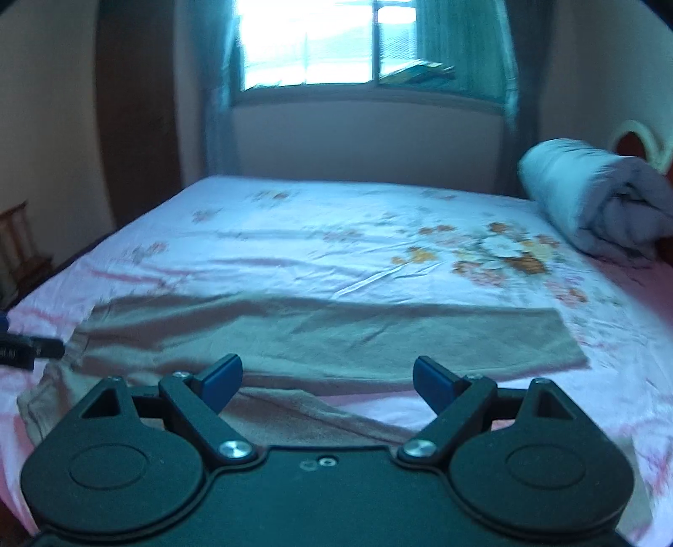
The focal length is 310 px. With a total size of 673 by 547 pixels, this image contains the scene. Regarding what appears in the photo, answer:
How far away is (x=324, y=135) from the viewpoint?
5.218 feet

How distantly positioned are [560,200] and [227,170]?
5.474ft

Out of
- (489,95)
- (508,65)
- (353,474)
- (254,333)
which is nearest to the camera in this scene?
(353,474)

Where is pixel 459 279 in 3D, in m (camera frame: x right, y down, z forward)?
(0.263, -0.013, 0.591)

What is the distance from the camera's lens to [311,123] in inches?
61.90

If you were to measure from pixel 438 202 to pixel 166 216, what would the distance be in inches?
37.53

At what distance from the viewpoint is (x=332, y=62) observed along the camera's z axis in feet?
4.88

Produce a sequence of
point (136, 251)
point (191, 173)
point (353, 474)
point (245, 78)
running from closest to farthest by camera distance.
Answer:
point (353, 474) → point (136, 251) → point (245, 78) → point (191, 173)

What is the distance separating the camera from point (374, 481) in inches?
1.90

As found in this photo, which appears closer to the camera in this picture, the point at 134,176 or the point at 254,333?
the point at 254,333

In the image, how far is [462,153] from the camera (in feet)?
4.96

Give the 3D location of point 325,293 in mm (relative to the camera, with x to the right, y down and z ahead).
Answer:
(-6, 12, 559)

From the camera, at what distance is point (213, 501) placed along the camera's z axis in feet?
0.14

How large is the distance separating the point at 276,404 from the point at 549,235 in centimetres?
95.3

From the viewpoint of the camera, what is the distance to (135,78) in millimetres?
1500

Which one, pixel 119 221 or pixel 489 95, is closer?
pixel 489 95

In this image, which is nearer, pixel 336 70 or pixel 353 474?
pixel 353 474

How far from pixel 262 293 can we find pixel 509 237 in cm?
69.1

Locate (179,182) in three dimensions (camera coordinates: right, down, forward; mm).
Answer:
(-1017, -706, 1878)

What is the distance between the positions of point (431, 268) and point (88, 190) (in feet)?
8.39

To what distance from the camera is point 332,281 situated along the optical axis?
23.31 inches

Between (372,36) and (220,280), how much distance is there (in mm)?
1629

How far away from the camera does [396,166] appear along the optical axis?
5.259 ft
